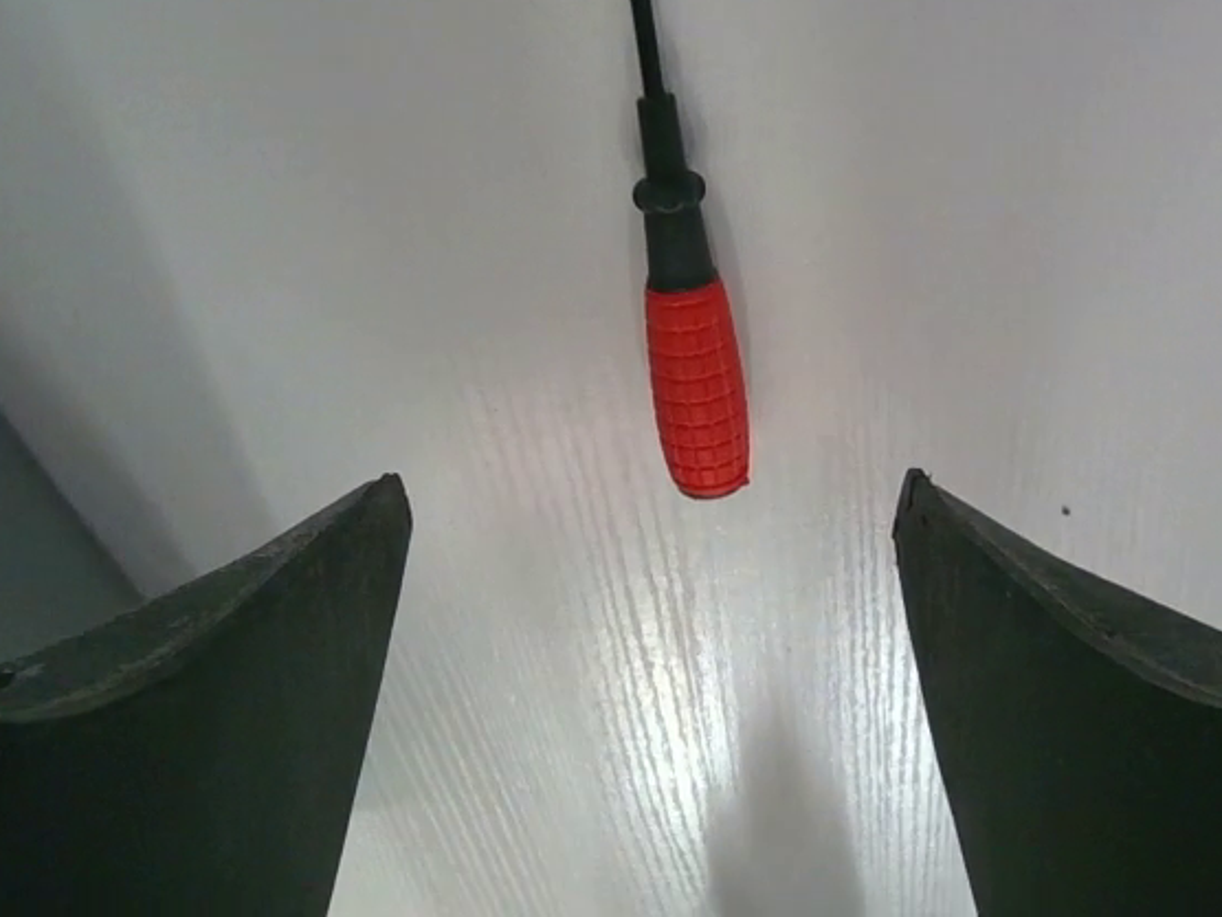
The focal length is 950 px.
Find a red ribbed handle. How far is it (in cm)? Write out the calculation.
Location: (702, 410)
Edges: (653, 396), (744, 385)
Size in the image = √((744 − 653)² + (396 − 385)²) = 92 px
Actual size ≈ 2.2 cm
Distance = focal length × actual size ÷ size in the image = 950 × 2.2 ÷ 92 = 22.7 cm
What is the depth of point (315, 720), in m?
0.106
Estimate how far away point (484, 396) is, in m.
0.249
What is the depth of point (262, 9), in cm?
20.1
